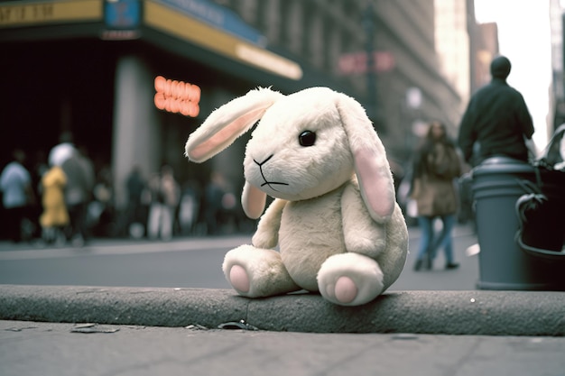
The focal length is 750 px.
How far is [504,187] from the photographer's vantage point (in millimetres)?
5559

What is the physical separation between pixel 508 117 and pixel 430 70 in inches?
2821

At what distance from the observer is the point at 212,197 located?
21734 millimetres

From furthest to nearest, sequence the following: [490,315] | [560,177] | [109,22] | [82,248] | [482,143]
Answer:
[109,22] > [82,248] > [482,143] > [560,177] > [490,315]

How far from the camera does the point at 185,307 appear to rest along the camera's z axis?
4.08 meters

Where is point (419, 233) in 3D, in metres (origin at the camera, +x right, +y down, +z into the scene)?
(4.29, 1.42, 23.70)

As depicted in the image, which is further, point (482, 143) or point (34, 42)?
point (34, 42)

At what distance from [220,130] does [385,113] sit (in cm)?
4959

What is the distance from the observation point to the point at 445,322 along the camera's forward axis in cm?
365

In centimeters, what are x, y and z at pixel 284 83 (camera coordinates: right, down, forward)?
(8, -390, 2808)

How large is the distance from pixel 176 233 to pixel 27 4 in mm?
7541

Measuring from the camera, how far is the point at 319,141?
12.4ft

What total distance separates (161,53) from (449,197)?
14.1 metres

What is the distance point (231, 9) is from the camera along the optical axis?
2666 cm

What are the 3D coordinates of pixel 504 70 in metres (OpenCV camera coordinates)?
(1.98, -1.04, 6.71)

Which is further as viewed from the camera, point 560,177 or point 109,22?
point 109,22

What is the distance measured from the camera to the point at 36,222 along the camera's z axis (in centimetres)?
1744

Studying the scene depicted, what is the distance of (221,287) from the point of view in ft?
22.8

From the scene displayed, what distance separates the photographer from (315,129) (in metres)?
3.82

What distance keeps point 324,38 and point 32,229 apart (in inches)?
977

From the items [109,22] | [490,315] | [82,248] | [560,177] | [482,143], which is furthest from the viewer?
[109,22]

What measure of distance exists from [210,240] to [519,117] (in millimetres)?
12830
